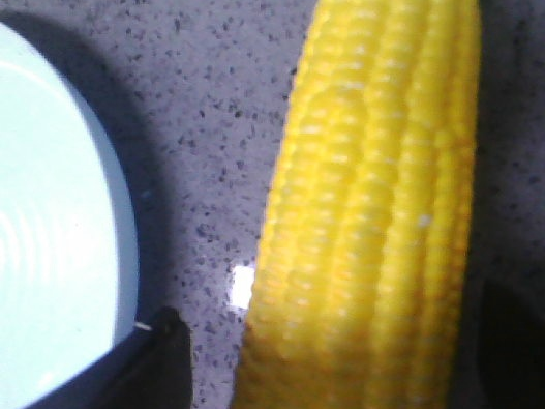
Query: Calculate the tool-frame translation, excluding approach, that aligns the gripper with the plate @ column 67, row 227.
Result: Aiming the tool tip at the plate @ column 67, row 227 without moving forward requires 92 millimeters left and 1 millimeter up.
Query: how far from the corn @ column 343, row 372 are the gripper tips right now
Result: Distance from the claw tips to the corn @ column 343, row 372 is estimated at 20 millimeters.
Query: How far forward of the tool tip is the plate @ column 67, row 227, along the tool axis?
Result: Looking down the gripper's axis, the fingertips are behind the plate @ column 67, row 227 by 63 millimeters.
